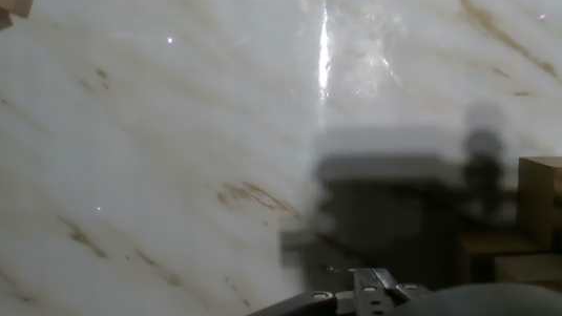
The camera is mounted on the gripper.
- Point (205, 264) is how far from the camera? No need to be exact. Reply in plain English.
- The camera is 42 centimeters from point (205, 264).
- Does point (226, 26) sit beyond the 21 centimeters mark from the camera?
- Yes.
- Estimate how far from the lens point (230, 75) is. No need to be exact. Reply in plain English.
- Approximately 39 centimeters.
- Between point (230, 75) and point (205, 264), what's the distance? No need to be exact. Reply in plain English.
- ~16 centimeters
